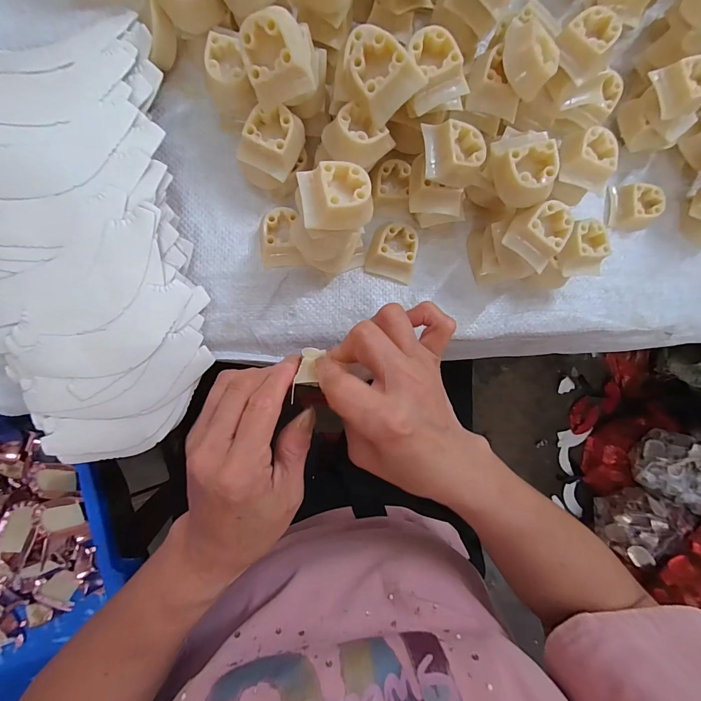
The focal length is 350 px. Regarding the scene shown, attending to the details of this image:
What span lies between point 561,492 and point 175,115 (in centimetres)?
130.2

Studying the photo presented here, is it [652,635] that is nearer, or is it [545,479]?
[652,635]

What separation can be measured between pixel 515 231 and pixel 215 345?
0.232 m

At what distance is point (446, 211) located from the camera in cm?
25.9

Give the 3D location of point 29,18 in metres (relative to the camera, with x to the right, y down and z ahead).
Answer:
(-0.236, -0.244, 0.247)

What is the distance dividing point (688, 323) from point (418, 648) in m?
0.360

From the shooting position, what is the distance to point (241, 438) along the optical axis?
18.1 centimetres

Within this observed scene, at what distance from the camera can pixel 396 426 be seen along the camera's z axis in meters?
0.179

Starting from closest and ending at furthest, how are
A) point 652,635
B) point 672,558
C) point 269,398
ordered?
point 269,398 < point 652,635 < point 672,558

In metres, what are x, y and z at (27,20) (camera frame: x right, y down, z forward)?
(-0.238, -0.243, 0.247)

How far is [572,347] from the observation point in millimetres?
359

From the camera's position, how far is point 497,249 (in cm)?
26.3

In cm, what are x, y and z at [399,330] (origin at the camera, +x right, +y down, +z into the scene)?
(2.8, -1.2, 20.0)

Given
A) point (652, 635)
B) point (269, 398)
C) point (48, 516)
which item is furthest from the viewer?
point (48, 516)

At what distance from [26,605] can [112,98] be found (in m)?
0.599

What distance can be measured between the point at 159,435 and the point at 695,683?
347 mm

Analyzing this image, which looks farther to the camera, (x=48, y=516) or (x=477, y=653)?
(x=48, y=516)

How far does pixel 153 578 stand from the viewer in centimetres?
20.6

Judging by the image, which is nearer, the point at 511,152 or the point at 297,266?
the point at 511,152

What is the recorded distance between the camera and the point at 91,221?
0.727 ft

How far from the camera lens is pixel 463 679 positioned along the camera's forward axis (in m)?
0.185

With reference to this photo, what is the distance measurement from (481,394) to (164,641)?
1023mm

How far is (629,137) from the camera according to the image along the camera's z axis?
0.303 meters
